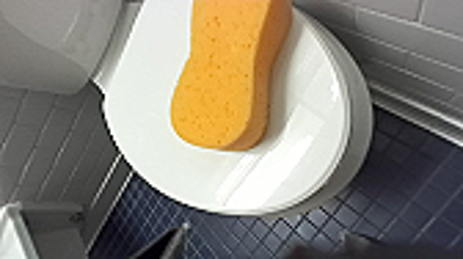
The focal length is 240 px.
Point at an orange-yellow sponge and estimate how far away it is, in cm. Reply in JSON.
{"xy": [241, 26], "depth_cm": 28.6}
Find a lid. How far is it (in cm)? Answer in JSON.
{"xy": [252, 183], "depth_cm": 31.7}
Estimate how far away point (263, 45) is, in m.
0.28
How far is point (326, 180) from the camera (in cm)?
27.5
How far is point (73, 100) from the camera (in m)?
0.77
